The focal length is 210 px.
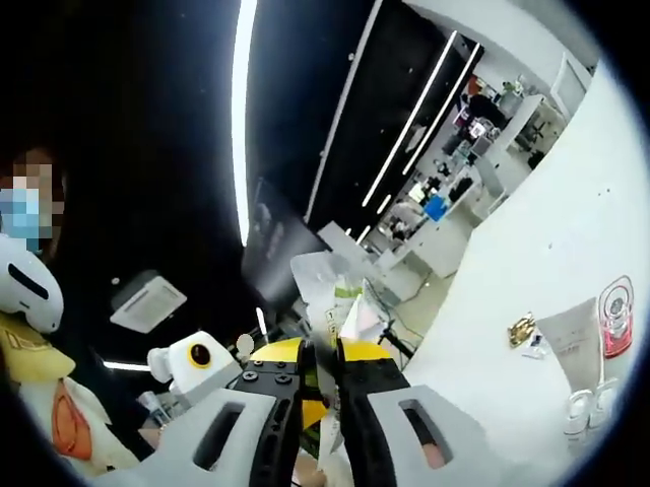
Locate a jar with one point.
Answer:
[615,315]

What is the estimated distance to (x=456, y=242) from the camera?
89.93 inches

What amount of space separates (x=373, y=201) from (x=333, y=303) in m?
5.708

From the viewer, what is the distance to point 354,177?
14.380 ft

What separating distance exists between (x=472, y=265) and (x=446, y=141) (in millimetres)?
5017

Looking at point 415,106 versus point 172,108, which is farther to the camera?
point 415,106

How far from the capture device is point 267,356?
0.088m

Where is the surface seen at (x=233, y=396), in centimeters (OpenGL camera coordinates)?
(-3.0, -5.1, -5.5)

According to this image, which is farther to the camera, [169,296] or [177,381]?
[169,296]

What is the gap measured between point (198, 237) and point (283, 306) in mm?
1964

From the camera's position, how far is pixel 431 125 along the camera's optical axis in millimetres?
4381

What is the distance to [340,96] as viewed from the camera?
2.329 meters

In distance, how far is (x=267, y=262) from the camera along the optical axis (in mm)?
890

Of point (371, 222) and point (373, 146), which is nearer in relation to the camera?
point (373, 146)

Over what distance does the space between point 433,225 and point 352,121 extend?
1980 millimetres

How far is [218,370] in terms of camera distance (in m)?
0.168

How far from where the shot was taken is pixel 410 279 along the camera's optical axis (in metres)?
3.577

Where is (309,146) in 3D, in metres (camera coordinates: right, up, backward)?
(-0.170, 1.360, -2.758)

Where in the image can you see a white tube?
(575, 343)
